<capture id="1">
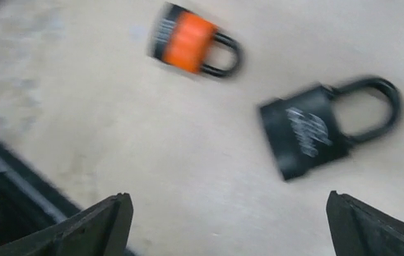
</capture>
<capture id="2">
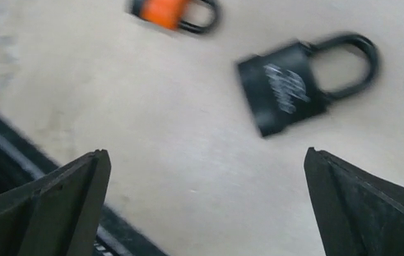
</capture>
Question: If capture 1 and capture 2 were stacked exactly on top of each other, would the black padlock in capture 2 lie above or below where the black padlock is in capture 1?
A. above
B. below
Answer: A

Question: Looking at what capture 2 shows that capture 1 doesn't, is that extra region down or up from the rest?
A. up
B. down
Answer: B

